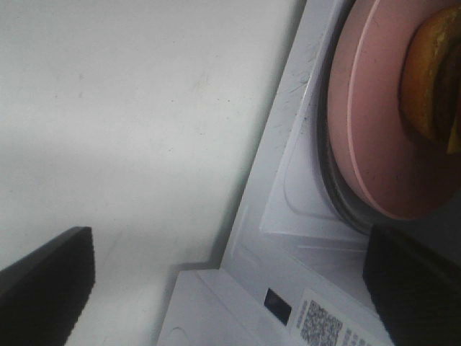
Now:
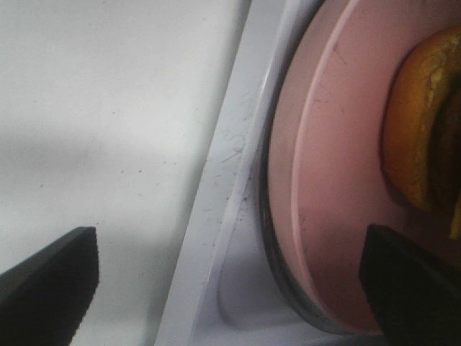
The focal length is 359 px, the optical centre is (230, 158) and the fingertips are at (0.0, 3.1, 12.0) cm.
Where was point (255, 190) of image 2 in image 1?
[312, 112]
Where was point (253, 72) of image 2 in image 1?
[316, 28]
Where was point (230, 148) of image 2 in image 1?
[297, 82]
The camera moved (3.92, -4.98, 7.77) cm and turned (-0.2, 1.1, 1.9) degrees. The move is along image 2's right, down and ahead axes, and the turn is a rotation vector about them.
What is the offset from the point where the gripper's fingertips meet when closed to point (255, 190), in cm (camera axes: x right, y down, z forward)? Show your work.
Match in image 1: (312, 112)
Lens distortion: small
Corrected for the turn = (312, 112) rotated by (0.2, -1.1, -1.9) degrees = (303, 108)
Shift in y = 108 - 190 = -82 px
Pixels from centre = 108 - 158 = -50 px
Depth = (focal length * move down - pixels from centre * move ahead) / shift = (359 * (-4.98) - (-50) * 7.77) / (-82) = (-1787.82 - (-388.5)) / (-82) = -1399.32 / (-82) = 17.1 cm
Right of the camera = (x - centre x) * depth / focal length = (255 - 230) * 17.1 / 359 = 1.2 cm
Down from the camera = (y - centre y) * depth / focal length = (190 - 158) * 17.1 / 359 = 1.5 cm
Offset = (right, down, depth) - fingertips = (1.2, 1.5, 17.1) - (0.0, 3.1, 12.0) = (1.2, -1.6, 5.1) cm
Is that point where the fingertips would close? no
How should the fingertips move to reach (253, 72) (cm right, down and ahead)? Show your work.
Match in image 1: (316, 28)
Lens distortion: small
Corrected for the turn = (316, 28) rotated by (0.2, -1.1, -1.9) degrees = (304, 24)
Shift in x = 304 - 253 = 51 px
Pixels from centre = 304 - 230 = 74 px
Depth = (focal length * move right - pixels from centre * move ahead) / shift = (359 * 3.92 - 74 * 7.77) / 51 = (1407.28 - 574.98) / 51 = 832.3 / 51 = 16.3 cm
Right of the camera = (x - centre x) * depth / focal length = (253 - 230) * 16.3 / 359 = 1.0 cm
Down from the camera = (y - centre y) * depth / focal length = (72 - 158) * 16.3 / 359 = -3.9 cm
Offset = (right, down, depth) - fingertips = (1.0, -3.9, 16.3) - (0.0, 3.1, 12.0) = (1.0, -7.0, 4.3) cm
Is that point where the fingertips would close? no
